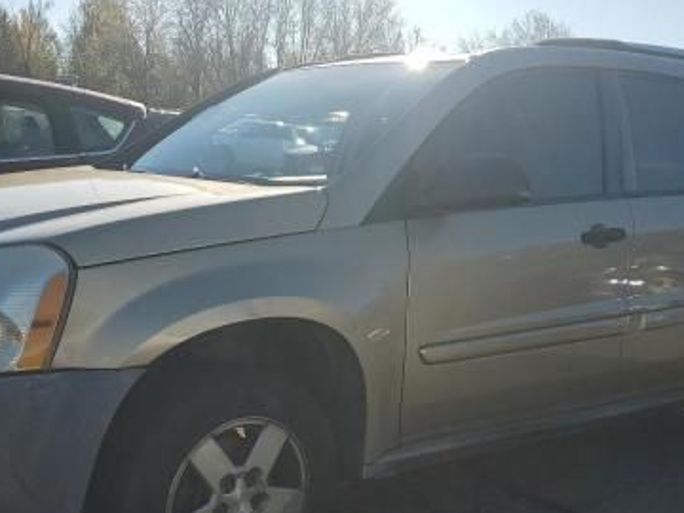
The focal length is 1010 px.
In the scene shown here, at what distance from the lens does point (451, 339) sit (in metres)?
3.43

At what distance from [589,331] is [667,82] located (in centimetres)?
135

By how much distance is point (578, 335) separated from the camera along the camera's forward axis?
385 centimetres

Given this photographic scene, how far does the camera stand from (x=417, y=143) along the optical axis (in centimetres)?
345

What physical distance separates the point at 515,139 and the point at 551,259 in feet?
1.56

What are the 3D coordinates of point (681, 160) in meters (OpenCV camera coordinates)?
(1.49, -0.42, 4.47)

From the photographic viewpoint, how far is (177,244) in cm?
287

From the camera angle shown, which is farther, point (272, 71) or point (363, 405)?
point (272, 71)

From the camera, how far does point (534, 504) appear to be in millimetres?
4174

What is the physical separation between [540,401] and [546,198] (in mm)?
773

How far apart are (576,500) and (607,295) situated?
0.94 meters

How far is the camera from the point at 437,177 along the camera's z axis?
3411mm

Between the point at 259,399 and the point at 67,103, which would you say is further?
the point at 67,103

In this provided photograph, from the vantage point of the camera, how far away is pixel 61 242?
2726mm

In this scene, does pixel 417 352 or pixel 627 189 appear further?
pixel 627 189

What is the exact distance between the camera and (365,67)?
13.4 ft

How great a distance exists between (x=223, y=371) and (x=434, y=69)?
146cm

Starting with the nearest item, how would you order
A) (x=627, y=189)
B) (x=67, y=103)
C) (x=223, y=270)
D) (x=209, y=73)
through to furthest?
1. (x=223, y=270)
2. (x=627, y=189)
3. (x=67, y=103)
4. (x=209, y=73)

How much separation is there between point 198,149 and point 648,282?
1908 millimetres

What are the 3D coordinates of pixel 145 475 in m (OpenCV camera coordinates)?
(-0.54, 0.60, 2.74)

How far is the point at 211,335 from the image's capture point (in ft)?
9.60

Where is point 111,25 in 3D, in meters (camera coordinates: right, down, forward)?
(-13.39, -13.34, 59.57)

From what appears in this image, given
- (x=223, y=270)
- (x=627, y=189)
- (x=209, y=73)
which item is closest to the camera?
(x=223, y=270)
